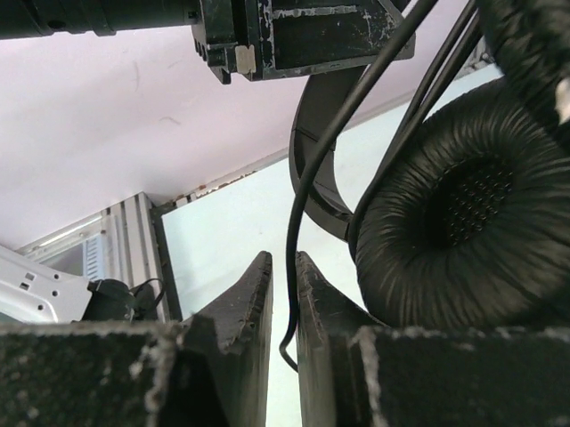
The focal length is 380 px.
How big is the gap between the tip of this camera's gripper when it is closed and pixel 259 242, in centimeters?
45.3

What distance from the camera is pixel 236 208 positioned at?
25.79 inches

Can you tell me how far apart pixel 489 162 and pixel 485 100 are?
0.045 feet

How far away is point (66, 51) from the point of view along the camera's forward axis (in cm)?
52.2

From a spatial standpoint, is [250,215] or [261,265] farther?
[250,215]

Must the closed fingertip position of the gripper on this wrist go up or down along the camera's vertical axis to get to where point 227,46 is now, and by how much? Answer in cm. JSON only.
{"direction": "up", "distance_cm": 7.5}

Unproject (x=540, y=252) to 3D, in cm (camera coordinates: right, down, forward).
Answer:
(4.0, 0.6, 6.0)

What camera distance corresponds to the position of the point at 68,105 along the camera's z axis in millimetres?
577

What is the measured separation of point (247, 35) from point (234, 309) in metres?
0.100

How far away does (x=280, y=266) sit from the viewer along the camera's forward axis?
0.565 m

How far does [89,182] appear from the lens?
685 mm

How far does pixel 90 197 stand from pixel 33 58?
0.267m

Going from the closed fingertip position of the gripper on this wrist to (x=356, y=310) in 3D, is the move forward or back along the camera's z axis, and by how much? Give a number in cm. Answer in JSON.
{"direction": "back", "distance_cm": 6.1}

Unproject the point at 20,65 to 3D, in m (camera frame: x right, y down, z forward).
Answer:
(-0.361, -0.203, 0.516)

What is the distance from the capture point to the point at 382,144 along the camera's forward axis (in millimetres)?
657

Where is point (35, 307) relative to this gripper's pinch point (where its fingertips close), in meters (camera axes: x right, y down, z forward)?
(-0.249, 0.076, 0.230)

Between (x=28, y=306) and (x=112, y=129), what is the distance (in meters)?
0.343

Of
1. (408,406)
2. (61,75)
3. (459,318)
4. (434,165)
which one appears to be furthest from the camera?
(61,75)

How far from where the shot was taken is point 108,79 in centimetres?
57.0

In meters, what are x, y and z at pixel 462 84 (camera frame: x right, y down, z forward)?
(0.325, -0.237, 0.699)

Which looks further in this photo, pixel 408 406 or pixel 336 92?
pixel 336 92

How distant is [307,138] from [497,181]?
0.106 meters

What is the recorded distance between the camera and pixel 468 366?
0.032 meters

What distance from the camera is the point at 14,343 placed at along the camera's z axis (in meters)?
0.034

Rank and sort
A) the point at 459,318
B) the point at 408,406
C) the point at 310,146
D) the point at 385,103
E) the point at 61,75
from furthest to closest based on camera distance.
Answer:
the point at 385,103 > the point at 61,75 > the point at 310,146 > the point at 459,318 > the point at 408,406

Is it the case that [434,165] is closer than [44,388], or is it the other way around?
[44,388]

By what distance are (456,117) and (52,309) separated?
1.404 ft
